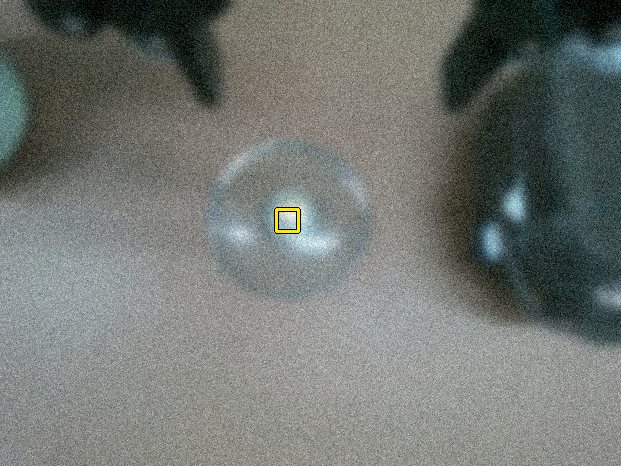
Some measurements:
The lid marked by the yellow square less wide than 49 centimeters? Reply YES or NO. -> YES.
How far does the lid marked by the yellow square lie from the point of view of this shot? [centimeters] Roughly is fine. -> 52 centimeters.
